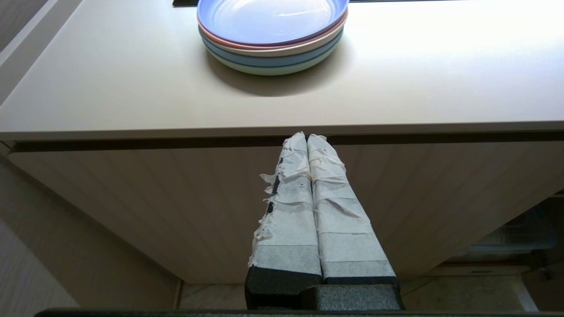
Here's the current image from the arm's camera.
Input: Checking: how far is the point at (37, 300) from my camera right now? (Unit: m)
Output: Around 0.433 m
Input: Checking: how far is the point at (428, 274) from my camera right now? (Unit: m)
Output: Around 0.994 m
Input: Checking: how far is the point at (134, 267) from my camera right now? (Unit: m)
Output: Around 0.711 m
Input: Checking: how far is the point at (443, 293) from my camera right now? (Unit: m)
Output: Around 1.002 m
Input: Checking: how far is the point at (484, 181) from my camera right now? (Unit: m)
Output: Around 0.404 m
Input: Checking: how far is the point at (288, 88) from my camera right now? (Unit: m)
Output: Around 0.336 m
